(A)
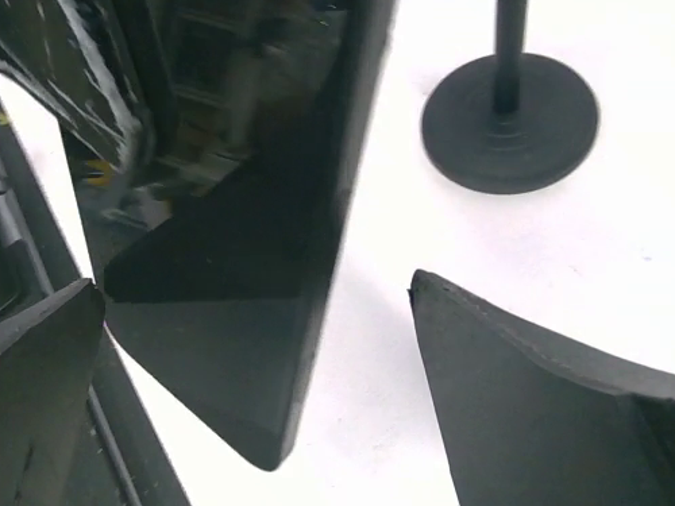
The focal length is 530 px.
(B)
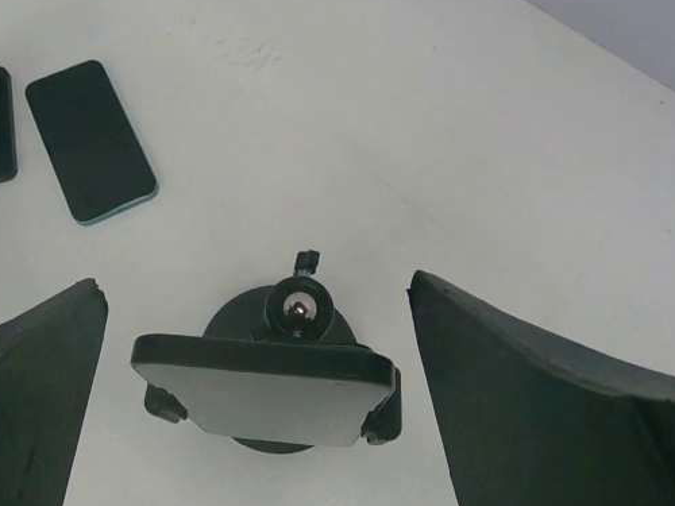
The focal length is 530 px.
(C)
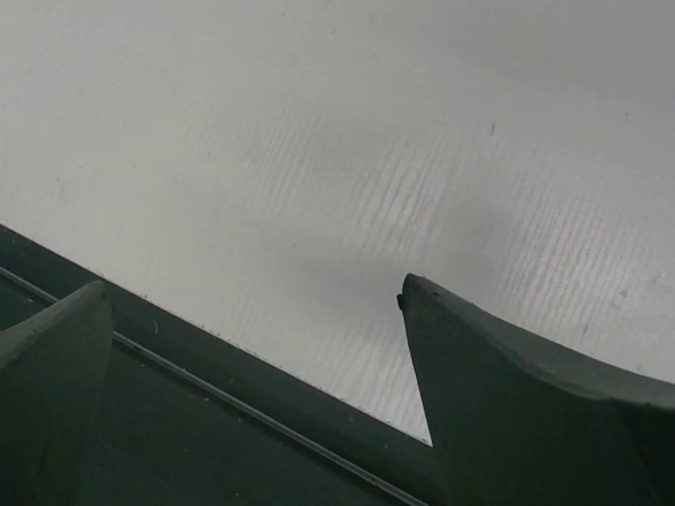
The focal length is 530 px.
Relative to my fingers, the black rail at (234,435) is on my left.
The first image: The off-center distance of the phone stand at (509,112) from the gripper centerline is 167 mm to the right.
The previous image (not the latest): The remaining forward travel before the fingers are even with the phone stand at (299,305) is 26 mm.
